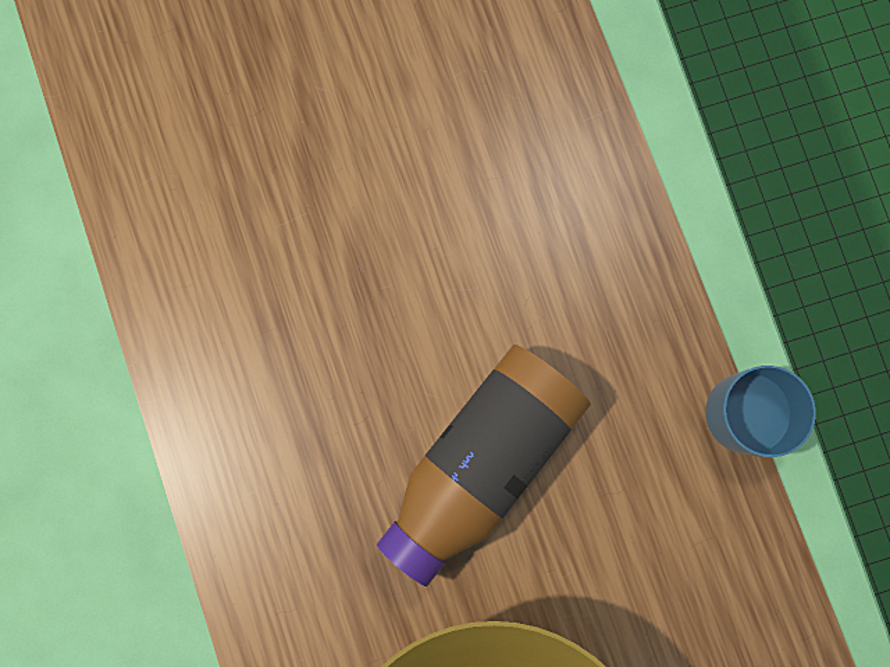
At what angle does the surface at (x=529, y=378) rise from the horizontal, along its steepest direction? 20°.
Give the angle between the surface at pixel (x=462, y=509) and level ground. 12°.
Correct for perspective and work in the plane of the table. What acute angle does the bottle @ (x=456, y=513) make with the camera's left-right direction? 51°.
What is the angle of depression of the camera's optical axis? 83°.
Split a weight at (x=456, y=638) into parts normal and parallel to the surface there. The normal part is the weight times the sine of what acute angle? 28°.
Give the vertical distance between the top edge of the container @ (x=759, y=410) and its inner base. 1.0 inches.
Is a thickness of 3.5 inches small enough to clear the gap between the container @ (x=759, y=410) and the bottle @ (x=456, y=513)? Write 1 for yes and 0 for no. 0
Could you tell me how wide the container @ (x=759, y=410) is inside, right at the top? 1.6 inches.
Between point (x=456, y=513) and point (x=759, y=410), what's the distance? 6.2 inches.
